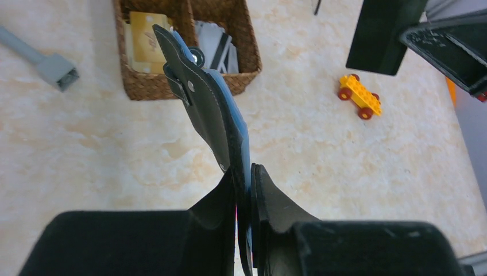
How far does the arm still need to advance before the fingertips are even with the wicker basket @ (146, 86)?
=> About 18.0 cm.
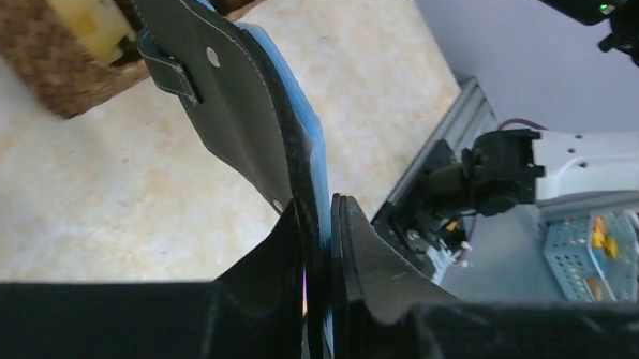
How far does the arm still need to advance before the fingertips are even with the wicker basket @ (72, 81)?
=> About 12.7 cm.
